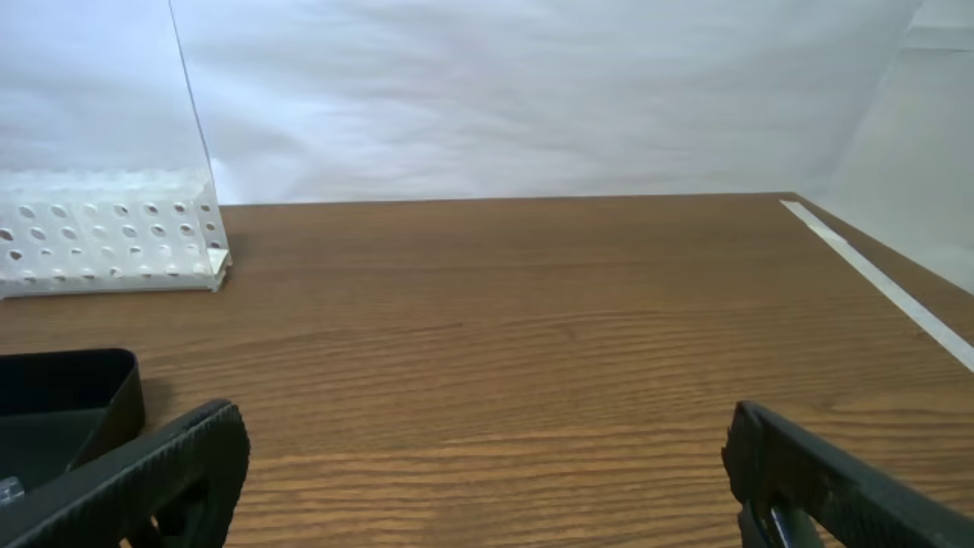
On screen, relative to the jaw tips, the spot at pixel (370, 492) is lower.
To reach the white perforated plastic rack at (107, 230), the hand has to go left.
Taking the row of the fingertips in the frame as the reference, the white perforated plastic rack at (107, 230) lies above it.
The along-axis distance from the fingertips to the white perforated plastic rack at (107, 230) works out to 0.262 meters.
